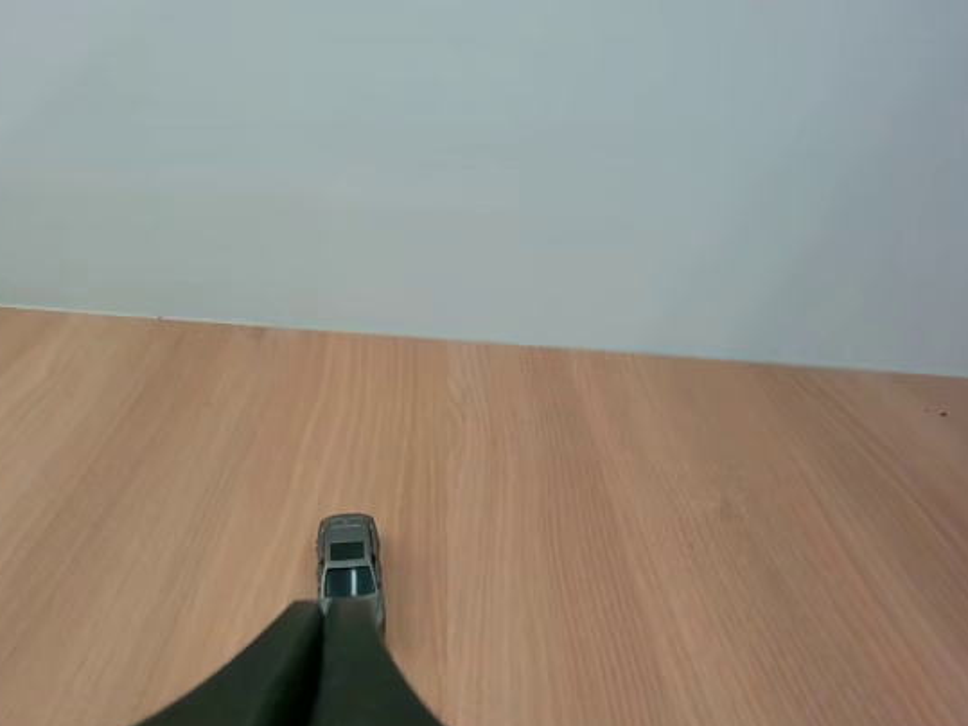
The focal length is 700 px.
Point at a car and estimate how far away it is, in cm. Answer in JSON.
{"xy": [351, 574], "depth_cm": 27.5}
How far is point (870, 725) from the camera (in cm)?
25.6
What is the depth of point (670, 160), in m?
0.414
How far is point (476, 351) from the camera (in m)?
0.474
